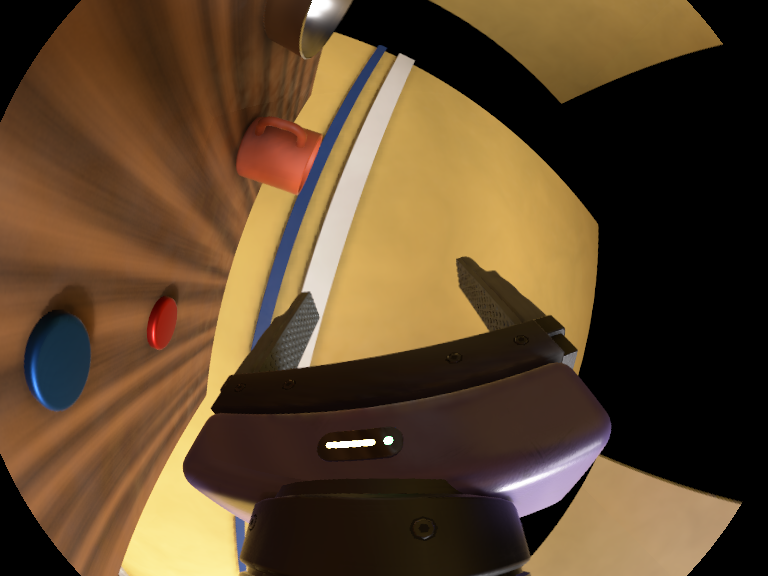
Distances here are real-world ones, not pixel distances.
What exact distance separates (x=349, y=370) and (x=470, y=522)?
54 mm

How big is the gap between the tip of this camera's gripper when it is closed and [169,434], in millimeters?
331

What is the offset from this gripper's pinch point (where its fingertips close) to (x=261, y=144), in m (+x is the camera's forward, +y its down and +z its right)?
(0.050, -0.168, -0.143)

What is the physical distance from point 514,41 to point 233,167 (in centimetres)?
264.3

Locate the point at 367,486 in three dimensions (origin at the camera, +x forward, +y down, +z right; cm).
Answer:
(3.3, 3.3, -0.3)

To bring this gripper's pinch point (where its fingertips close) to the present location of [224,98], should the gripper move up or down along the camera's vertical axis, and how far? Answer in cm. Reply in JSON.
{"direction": "up", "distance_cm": 16.6}

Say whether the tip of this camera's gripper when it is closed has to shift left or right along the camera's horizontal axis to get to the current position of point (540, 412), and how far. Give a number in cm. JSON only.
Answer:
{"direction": "right", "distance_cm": 3.2}

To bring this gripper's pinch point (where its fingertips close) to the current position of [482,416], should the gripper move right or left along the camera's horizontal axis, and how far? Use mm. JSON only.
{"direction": "right", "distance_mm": 20}

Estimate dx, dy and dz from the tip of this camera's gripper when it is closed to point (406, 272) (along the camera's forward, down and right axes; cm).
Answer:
(55.6, -4.7, 6.6)

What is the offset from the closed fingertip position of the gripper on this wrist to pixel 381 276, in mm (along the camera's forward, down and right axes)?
(527, -34, -8)

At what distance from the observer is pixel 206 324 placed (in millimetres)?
335

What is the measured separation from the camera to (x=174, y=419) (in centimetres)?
21.9

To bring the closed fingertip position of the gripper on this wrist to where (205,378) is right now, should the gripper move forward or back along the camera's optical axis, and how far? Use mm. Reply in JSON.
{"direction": "forward", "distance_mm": 187}

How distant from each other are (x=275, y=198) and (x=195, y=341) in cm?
44.0

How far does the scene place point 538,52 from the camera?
1238 millimetres

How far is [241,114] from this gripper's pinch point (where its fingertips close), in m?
0.241

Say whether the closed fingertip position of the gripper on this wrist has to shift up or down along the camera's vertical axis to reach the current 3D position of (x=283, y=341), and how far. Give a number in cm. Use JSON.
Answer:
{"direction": "down", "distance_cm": 2.8}

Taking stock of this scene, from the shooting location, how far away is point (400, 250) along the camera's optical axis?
0.733 m

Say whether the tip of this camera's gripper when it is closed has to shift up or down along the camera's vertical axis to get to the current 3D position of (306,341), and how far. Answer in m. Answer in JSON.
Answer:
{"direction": "down", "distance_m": 0.034}

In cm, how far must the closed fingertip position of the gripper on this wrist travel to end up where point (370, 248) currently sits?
52.6
